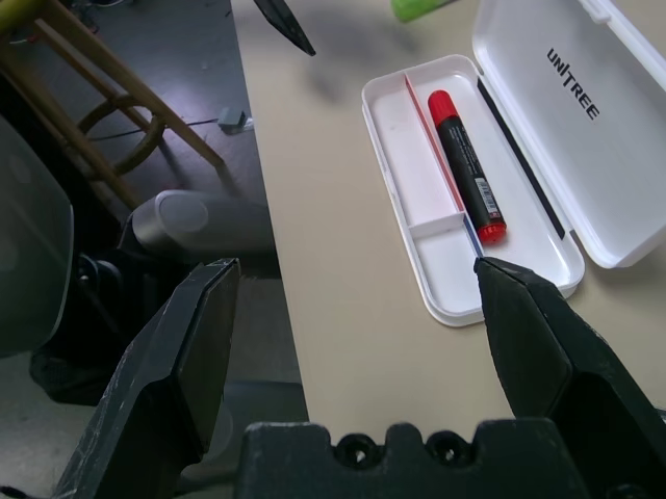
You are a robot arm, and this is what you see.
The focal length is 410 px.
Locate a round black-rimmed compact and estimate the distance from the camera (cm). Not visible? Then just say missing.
missing
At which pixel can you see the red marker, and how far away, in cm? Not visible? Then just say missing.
(469, 165), 26.7 centimetres
